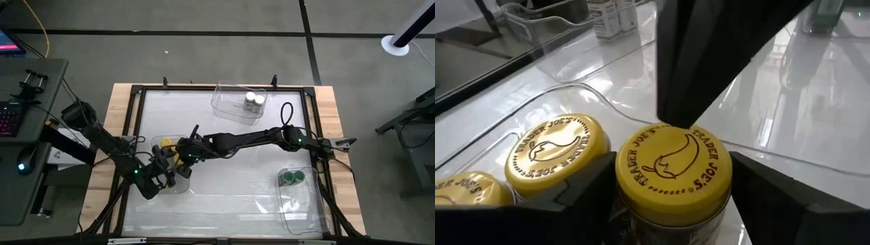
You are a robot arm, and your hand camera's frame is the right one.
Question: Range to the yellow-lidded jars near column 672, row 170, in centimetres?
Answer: 8.8

